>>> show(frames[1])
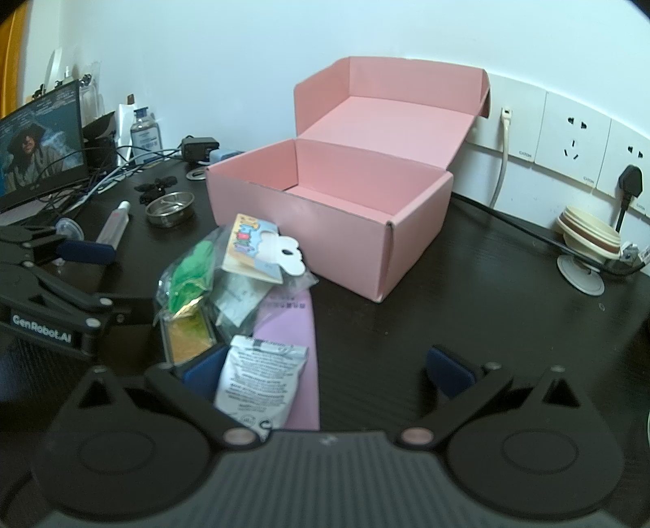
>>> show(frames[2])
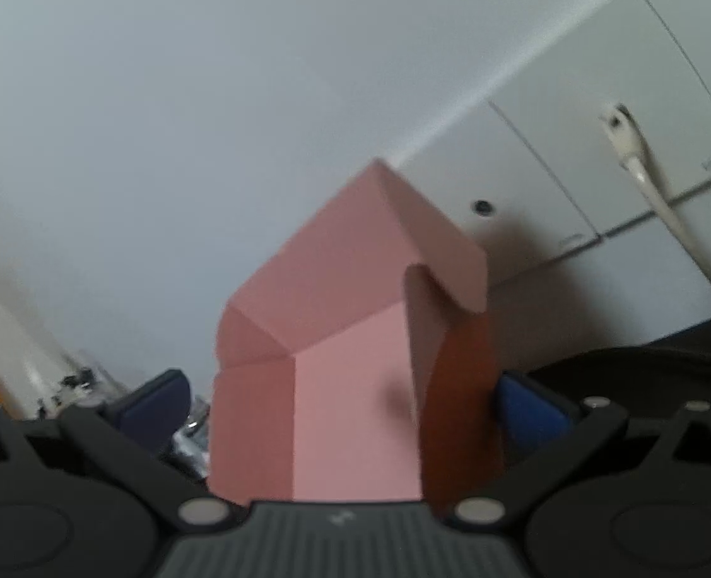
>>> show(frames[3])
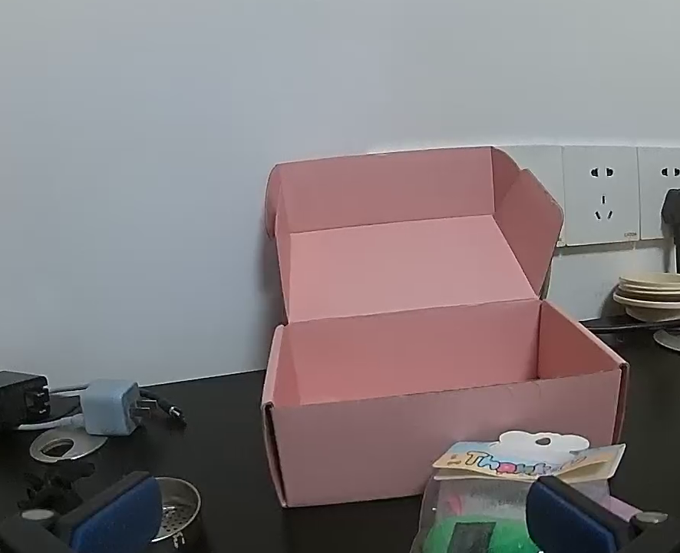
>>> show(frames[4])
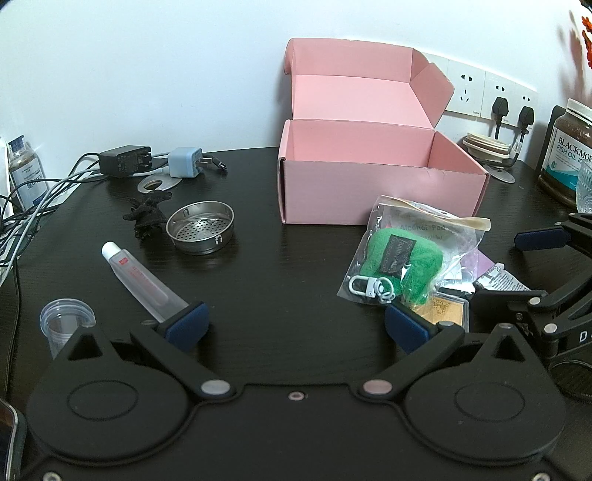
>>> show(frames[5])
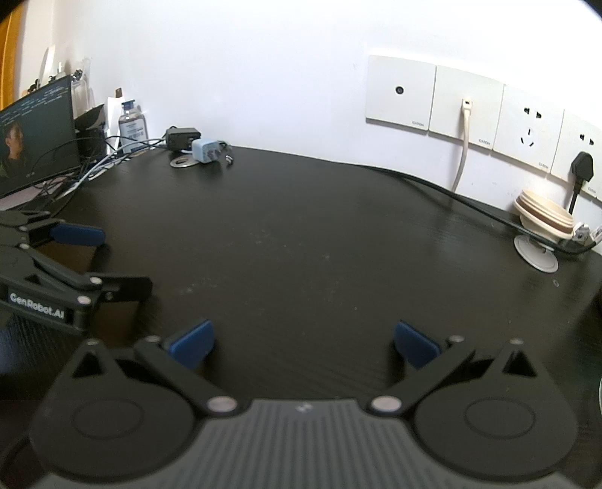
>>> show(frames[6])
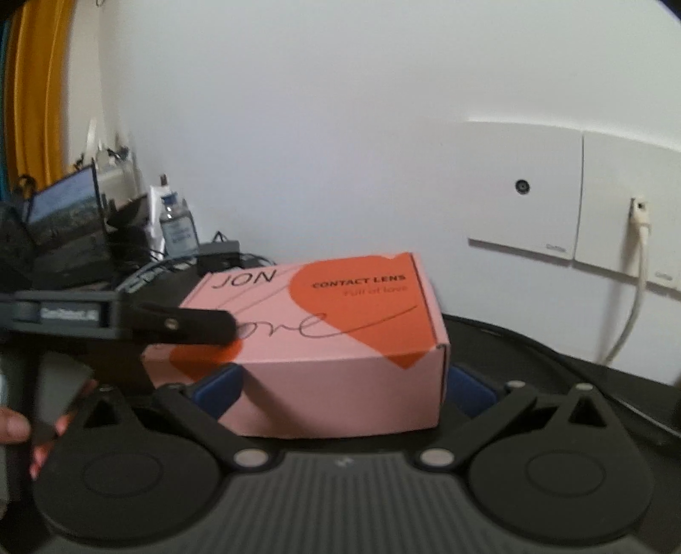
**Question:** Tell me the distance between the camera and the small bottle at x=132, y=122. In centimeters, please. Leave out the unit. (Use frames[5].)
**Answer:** 52.8

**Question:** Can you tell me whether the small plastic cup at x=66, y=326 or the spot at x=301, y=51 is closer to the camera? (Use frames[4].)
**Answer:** small plastic cup at x=66, y=326

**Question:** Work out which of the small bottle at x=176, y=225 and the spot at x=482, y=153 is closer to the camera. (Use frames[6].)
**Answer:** spot at x=482, y=153

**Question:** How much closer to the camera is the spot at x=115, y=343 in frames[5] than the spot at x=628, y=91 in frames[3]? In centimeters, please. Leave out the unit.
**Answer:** 33.5

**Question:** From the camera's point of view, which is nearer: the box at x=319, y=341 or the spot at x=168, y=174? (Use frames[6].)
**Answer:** box at x=319, y=341

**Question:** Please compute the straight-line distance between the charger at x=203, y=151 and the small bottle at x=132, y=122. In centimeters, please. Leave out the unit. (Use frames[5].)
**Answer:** 36.6

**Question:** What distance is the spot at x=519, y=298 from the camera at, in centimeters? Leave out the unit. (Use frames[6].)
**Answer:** 23.2

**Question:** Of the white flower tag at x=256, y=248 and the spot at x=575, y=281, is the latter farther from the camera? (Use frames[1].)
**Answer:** yes

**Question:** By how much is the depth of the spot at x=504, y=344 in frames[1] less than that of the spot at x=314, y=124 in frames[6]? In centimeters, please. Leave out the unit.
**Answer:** 13.9

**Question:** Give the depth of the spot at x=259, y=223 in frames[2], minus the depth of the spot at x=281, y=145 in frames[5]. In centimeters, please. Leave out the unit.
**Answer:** -8.4

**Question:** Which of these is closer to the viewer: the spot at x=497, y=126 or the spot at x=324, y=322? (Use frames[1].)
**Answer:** spot at x=324, y=322

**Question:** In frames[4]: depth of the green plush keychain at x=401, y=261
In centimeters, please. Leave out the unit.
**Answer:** 15.0

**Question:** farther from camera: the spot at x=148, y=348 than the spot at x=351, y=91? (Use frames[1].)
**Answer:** no

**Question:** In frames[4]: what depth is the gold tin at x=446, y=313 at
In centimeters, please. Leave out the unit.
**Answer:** 14.9

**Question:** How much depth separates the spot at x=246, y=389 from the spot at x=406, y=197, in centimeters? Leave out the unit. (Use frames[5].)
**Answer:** 16.6

